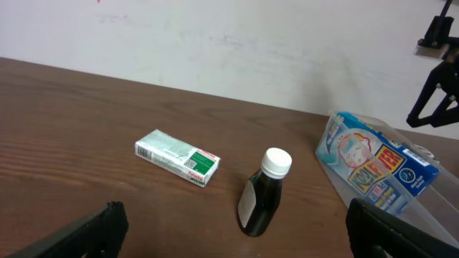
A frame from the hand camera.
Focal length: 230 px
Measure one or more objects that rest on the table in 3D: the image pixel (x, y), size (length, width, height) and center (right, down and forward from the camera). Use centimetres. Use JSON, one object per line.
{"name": "dark bottle with white cap", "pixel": [259, 200], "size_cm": [3.5, 3.1, 11.3], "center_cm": [3.8, 8.1, 27.0]}

